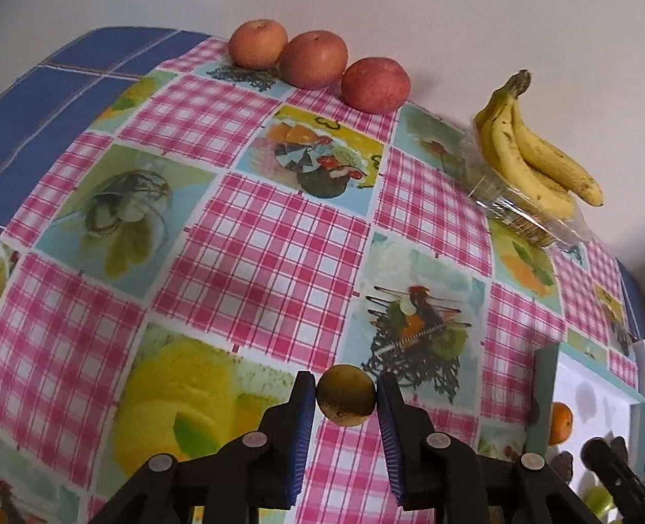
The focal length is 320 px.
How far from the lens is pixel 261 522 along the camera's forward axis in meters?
0.130

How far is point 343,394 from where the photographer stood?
11.0 centimetres

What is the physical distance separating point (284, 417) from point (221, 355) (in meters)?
0.106

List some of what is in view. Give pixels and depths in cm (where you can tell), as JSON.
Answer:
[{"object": "blue cloth", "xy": [5, 143]}, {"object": "small round brownish-yellow fruit", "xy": [346, 396], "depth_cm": 10.9}]

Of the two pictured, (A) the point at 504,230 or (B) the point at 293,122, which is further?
(A) the point at 504,230

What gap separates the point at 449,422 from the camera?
0.624 feet

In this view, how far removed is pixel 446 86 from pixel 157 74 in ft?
1.197

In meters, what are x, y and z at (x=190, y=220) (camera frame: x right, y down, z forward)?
(-0.094, -0.031, 0.211)

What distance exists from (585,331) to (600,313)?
0.254ft

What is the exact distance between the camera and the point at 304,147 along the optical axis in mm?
271

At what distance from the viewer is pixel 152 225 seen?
0.200 meters

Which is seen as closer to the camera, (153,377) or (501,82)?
(153,377)

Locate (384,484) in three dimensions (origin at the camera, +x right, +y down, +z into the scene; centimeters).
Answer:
(3.7, 13.9, 15.9)

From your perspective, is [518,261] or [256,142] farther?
[518,261]

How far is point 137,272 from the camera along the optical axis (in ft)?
0.597

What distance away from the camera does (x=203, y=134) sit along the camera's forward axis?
25.0 centimetres

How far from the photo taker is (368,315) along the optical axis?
0.704 feet

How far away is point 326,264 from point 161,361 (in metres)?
0.129
